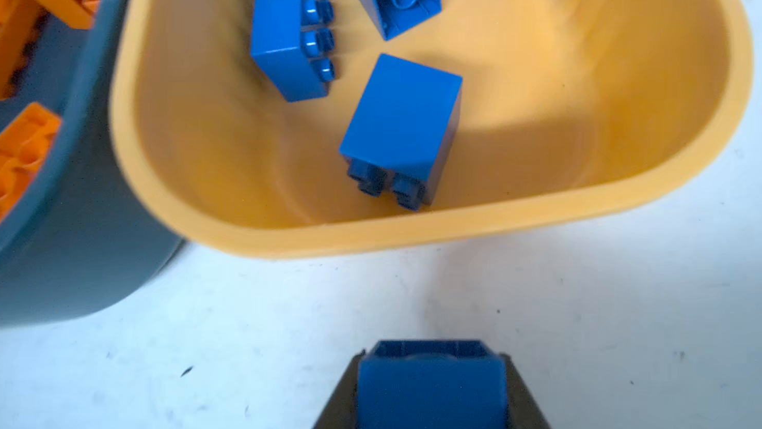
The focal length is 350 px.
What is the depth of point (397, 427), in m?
0.072
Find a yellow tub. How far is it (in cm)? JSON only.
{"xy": [500, 224], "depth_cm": 7.2}
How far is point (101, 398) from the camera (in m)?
0.124
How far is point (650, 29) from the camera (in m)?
0.115
